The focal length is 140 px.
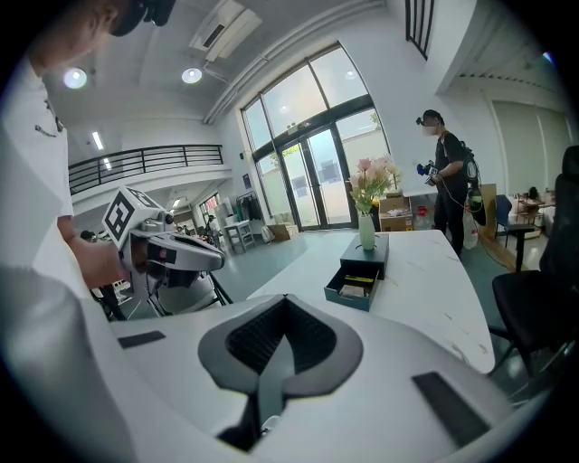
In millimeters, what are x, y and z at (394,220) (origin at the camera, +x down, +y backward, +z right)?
(-107, -1674, 1545)

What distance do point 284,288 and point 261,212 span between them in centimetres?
371.7

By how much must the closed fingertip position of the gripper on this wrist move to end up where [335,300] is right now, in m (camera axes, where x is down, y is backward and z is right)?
(0.157, -0.246, 0.143)

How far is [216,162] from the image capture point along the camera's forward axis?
13.851ft

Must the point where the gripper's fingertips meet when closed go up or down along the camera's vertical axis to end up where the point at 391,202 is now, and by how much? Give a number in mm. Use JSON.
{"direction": "up", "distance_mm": 481}

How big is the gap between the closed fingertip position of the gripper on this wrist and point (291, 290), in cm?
40.5

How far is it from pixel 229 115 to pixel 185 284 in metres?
5.57

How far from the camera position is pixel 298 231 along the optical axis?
12.728 feet

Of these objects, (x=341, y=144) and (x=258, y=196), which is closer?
(x=341, y=144)

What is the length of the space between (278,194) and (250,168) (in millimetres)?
1189

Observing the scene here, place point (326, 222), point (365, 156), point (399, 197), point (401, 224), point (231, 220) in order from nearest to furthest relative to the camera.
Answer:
point (401, 224)
point (399, 197)
point (365, 156)
point (326, 222)
point (231, 220)

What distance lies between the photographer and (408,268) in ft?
1.22

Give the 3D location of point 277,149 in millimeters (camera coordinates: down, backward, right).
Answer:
(-2138, -3437, -287)

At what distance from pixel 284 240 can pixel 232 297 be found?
6.809 feet

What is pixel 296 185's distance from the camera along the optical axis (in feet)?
11.73

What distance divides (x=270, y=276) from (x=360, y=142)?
10.291ft

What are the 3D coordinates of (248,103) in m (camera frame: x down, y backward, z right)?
(-4.054, -3.446, -1.285)

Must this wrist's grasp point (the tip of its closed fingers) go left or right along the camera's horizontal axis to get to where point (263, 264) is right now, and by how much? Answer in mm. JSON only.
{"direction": "left", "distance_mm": 457}

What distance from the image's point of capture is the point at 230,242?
4106mm

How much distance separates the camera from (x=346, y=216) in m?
3.11

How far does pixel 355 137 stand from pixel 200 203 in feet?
19.13

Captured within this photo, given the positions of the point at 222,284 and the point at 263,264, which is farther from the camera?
the point at 263,264

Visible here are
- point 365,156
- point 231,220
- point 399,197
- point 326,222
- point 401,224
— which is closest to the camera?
point 401,224

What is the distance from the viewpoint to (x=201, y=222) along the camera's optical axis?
523.7 centimetres

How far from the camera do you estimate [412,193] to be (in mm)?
1705

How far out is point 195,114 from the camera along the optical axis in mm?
3390

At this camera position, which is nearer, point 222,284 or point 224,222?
point 222,284
